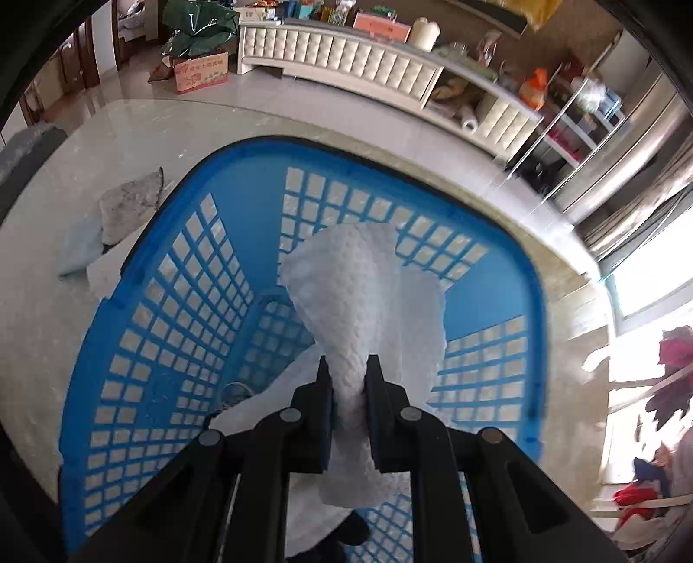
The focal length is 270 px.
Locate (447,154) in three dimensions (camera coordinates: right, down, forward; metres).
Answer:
(0.485, -0.693, 1.116)

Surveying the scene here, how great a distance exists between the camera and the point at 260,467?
50 millimetres

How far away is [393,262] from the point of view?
0.13 m

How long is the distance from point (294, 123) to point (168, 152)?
18.8cm

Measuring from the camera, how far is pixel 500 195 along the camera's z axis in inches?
43.89

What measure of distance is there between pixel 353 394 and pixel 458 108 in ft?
5.46

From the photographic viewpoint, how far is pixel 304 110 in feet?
3.30

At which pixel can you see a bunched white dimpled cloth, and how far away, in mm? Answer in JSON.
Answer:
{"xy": [367, 290], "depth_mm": 114}

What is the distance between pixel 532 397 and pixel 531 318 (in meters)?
0.05

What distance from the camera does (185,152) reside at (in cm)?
26.7

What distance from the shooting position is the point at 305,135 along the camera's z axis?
320 mm

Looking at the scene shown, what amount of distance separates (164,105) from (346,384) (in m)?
0.55

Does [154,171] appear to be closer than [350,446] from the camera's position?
No

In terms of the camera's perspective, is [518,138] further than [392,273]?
Yes

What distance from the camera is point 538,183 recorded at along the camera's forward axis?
3.925ft

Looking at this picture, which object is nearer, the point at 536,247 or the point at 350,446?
the point at 350,446

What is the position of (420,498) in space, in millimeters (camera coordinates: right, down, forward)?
(15, 42, 42)

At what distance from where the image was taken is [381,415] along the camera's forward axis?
74 millimetres
